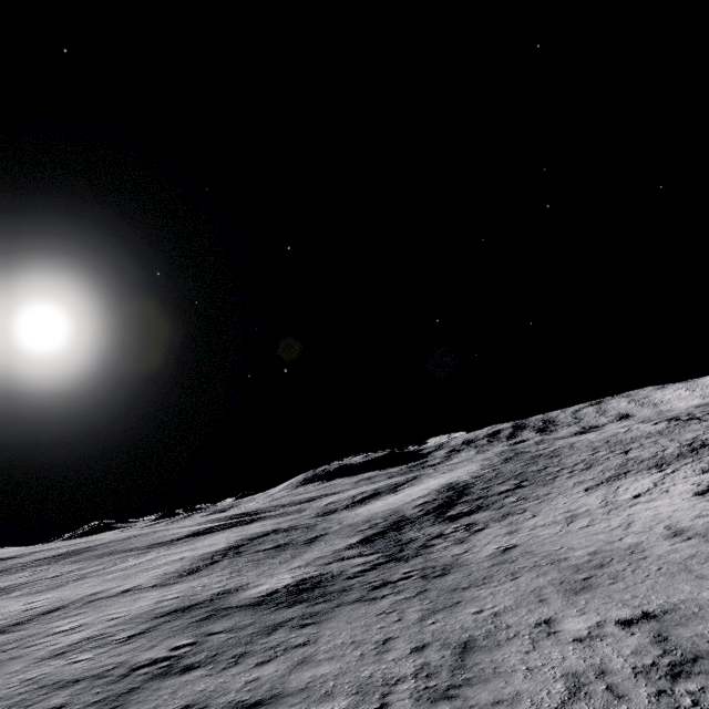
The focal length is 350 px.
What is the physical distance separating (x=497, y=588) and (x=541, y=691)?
18.1ft

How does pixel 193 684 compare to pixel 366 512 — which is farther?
pixel 366 512

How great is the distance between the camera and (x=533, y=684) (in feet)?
22.1

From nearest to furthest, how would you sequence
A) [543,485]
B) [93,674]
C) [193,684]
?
[193,684]
[93,674]
[543,485]

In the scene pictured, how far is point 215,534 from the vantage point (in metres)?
44.3

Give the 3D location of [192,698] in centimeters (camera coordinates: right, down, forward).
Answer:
(-377, 798, 823)

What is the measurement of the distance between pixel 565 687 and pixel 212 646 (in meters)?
9.78

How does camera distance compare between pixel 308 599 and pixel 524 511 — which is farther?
pixel 524 511

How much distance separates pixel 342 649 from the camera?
368 inches

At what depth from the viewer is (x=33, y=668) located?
11.7 metres

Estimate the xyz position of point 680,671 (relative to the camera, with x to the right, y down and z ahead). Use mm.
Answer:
(5799, 5641, 6301)

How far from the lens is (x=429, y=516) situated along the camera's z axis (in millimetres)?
26078

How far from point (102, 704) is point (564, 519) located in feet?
65.0

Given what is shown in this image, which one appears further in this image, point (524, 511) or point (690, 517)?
point (524, 511)

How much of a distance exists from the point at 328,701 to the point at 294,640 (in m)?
3.57

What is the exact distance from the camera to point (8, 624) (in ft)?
62.7

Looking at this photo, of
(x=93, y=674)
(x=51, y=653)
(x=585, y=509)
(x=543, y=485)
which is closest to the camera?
(x=93, y=674)

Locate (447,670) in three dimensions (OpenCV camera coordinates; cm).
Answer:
(200, 683, 766)

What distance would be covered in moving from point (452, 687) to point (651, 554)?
9.13m

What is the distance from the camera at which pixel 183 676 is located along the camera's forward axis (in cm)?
934

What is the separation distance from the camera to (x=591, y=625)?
8.34 metres

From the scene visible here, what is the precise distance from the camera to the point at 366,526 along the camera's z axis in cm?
2755

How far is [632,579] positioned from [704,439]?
25.6m
